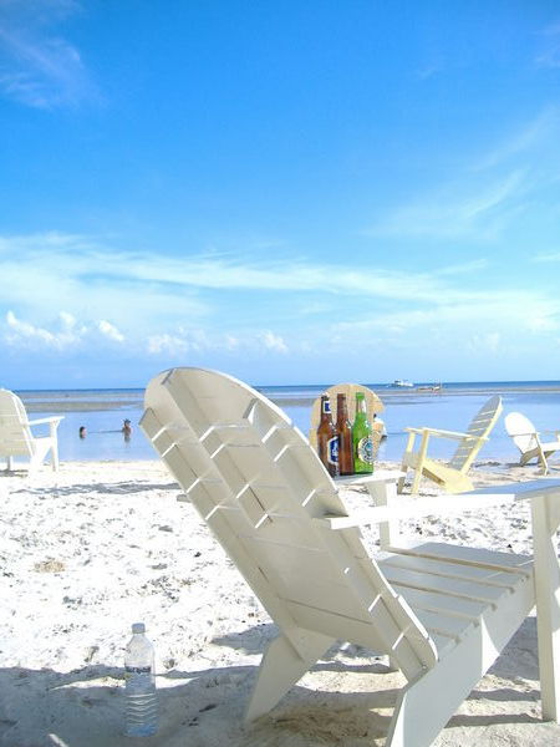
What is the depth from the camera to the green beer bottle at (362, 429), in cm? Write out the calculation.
Opposite edges: (360, 393), (364, 475)
True size parallel to the image plane ≈ 29.2 cm
Apparent size = √((364 − 360)² + (475 − 393)²) = 82 px
Focal length ≈ 680 px
Distance from the camera = focal length × true size ÷ apparent size = 680 × 29.2 ÷ 82 = 242.1 cm
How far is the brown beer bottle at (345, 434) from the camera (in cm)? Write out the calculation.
Opposite edges: (341, 394), (347, 475)
True size parallel to the image plane ≈ 29.1 cm
Apparent size = √((347 − 341)² + (475 − 394)²) = 81 px
Distance from the camera = focal length × true size ÷ apparent size = 680 × 29.1 ÷ 81 = 244.3 cm
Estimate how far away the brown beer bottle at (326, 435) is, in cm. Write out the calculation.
Opposite edges: (326, 395), (328, 472)
True size parallel to the image plane ≈ 27.9 cm
Apparent size = √((328 − 326)² + (472 − 395)²) = 77 px
Distance from the camera = focal length × true size ÷ apparent size = 680 × 27.9 ÷ 77 = 246.4 cm
